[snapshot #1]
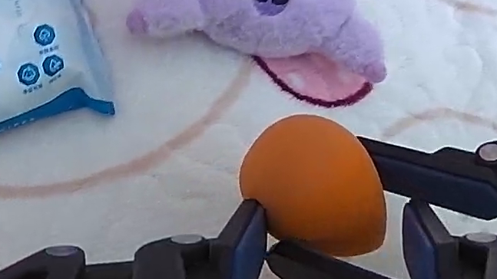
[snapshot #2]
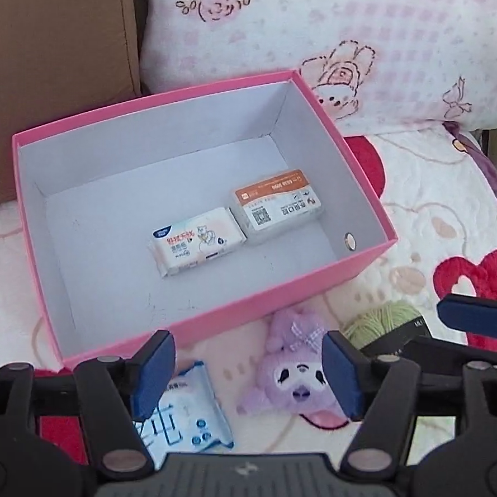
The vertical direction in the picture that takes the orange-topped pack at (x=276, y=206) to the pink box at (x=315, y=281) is down.
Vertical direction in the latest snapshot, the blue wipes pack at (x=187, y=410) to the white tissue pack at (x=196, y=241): up.
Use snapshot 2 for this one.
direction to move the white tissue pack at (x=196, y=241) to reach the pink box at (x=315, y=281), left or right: right
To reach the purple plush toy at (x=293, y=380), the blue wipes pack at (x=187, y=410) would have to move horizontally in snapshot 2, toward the right.
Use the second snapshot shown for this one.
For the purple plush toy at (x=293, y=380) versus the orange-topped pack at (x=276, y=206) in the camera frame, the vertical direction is down.
